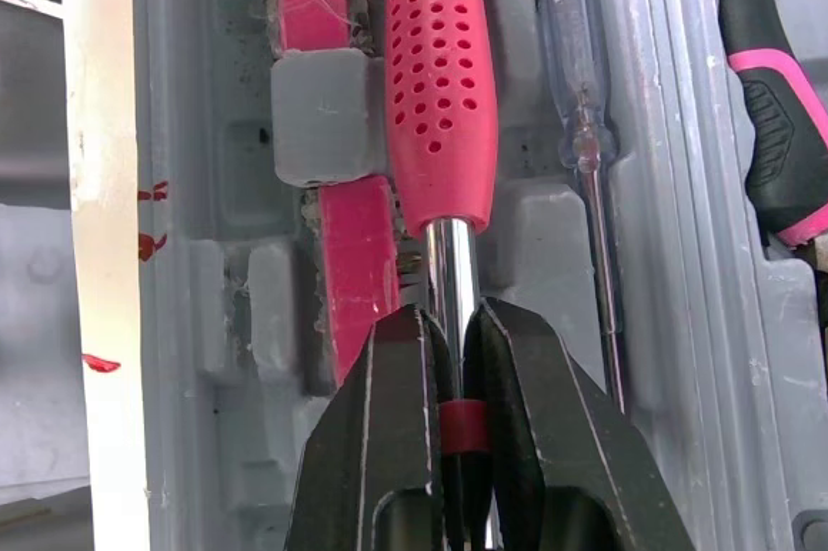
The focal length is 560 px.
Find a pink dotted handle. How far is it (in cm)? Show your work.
Position in the image: (438, 102)
Edges: (385, 91), (494, 87)
Size in pixels = √((494 - 385)² + (91 - 87)²) = 109 px
Physical size ≈ 2.1 cm
Depth = focal length · physical size / size in pixels = 560 · 2.1 / 109 = 10.8 cm
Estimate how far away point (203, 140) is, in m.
0.133
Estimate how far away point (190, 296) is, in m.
0.128
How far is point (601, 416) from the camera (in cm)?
6.5
